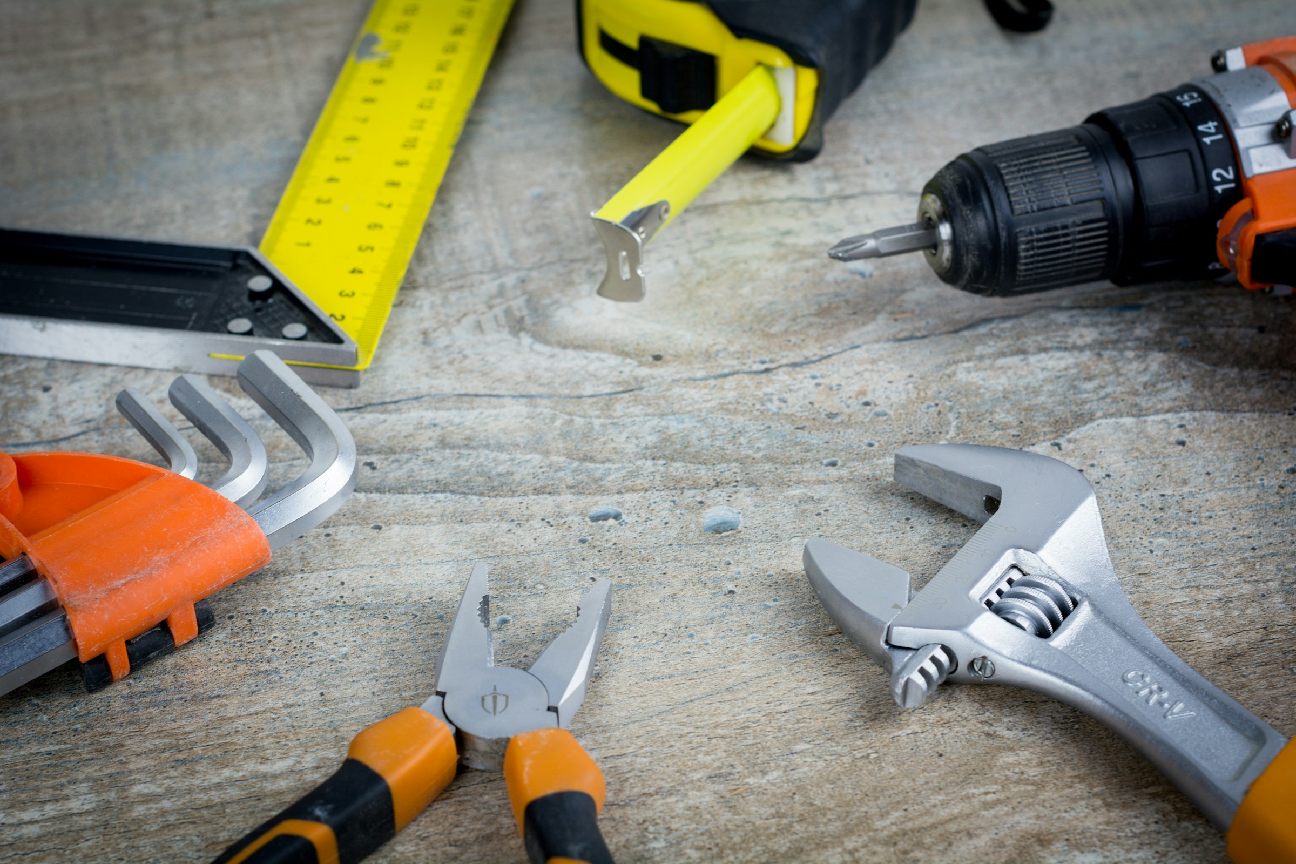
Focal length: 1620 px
Query: From the image, estimate how long the black drill chuck really is.
Result: 4.0 inches
Query: From the image, estimate how long the black rubber strip on holder really is.
Result: 1.2 inches
Query: Not the length, the width: how wide is the pliers jaw at (511,688)?
Result: 1.2 inches
Query: How far should the jaws open to grab the black drill chuck?
Result: 1.5 inches
